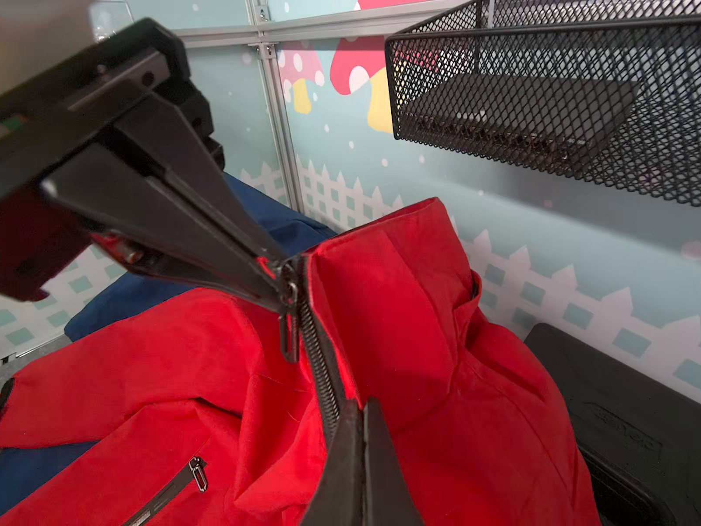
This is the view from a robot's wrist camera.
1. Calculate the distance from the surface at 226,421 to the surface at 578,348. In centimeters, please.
46.6 cm
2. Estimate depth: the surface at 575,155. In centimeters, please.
19.0 cm
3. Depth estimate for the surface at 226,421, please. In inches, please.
13.3 in
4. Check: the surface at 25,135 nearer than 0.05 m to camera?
no
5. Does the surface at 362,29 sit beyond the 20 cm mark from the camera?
yes
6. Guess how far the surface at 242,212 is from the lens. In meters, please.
0.114 m
